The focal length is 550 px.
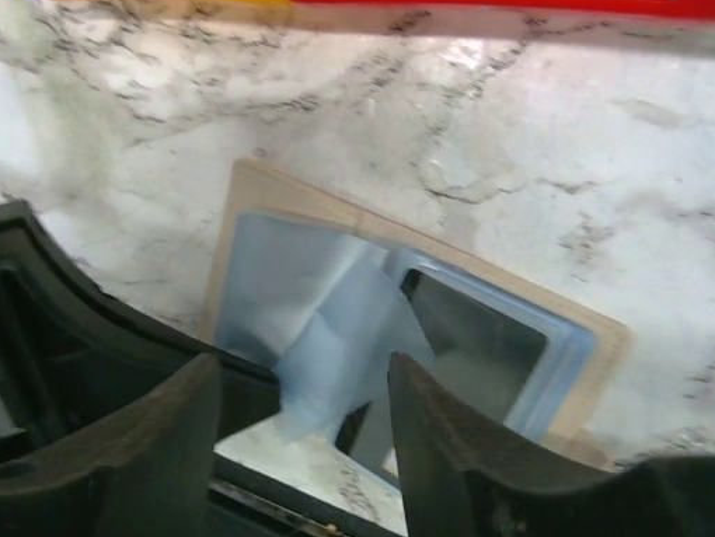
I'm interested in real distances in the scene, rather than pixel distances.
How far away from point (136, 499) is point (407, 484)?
61mm

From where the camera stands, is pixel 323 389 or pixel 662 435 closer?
pixel 662 435

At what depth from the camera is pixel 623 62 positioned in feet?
0.556

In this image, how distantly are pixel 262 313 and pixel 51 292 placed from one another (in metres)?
0.093

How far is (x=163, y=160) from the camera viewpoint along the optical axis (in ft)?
0.799

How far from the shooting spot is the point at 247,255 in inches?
9.03

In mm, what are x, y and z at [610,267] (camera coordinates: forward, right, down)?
(182, 81, 0)

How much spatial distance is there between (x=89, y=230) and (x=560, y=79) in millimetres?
223

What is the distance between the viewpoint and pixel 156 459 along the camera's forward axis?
87 mm

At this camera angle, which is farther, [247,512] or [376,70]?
[247,512]

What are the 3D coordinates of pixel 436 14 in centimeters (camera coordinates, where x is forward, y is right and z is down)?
(18.7, 2.6, -8.4)

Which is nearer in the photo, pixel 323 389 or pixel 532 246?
pixel 532 246

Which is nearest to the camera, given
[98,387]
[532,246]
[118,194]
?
[98,387]

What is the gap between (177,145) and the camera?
0.784ft

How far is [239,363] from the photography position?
212 millimetres

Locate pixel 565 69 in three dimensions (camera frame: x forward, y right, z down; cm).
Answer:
(17.6, 6.4, -6.1)

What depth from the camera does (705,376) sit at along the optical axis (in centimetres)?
17.7

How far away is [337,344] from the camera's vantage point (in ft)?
0.709

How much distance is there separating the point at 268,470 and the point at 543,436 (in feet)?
0.423

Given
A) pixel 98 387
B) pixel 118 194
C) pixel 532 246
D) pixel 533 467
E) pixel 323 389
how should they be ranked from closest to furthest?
1. pixel 533 467
2. pixel 98 387
3. pixel 532 246
4. pixel 323 389
5. pixel 118 194

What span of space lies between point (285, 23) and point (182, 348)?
0.127 metres

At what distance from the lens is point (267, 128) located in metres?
0.220

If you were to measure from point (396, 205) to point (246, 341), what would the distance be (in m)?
0.088
